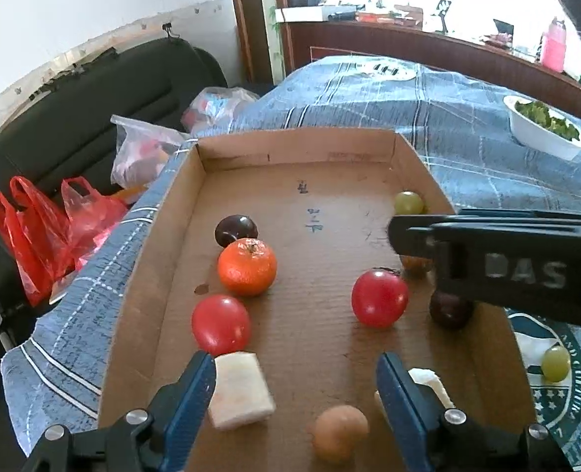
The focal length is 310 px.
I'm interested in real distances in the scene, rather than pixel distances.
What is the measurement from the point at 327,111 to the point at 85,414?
37.4cm

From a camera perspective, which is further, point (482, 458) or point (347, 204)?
point (347, 204)

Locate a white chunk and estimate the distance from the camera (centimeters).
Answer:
[240,396], 11.8 centimeters

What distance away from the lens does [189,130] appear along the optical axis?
94.8 cm

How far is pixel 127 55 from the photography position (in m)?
0.862

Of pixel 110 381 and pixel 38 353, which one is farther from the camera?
pixel 38 353

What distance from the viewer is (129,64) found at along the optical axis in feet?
2.798

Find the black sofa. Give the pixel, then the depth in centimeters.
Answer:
[51,129], 70.5 centimeters

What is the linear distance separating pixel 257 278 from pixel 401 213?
0.413 ft

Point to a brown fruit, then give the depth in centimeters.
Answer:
(340, 432), 10.7 centimeters

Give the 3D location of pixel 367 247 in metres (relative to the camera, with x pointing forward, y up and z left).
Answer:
(0.211, -0.007, -0.054)

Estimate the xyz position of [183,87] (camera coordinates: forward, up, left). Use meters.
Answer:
(1.009, 0.570, 0.395)

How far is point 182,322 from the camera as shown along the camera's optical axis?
0.574ft

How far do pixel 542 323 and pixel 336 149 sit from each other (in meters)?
0.234

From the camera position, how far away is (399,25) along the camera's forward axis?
734 millimetres

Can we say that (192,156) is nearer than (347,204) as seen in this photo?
No

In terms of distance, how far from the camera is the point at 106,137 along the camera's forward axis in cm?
83.8

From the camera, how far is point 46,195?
2.323 ft

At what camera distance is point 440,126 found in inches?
13.64

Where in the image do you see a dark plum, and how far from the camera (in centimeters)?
(236, 230), 20.3 centimeters

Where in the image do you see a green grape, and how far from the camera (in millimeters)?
(409, 202), 224 millimeters

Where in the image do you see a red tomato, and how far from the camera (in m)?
(220,324), 0.145 m

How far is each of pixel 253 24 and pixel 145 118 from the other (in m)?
0.661
